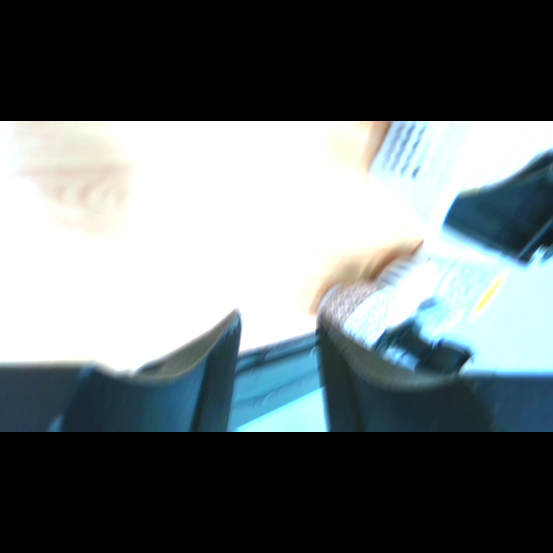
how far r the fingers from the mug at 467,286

37.1 cm

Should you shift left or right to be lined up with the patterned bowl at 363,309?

right

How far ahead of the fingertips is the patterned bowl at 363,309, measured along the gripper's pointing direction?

9.5 cm

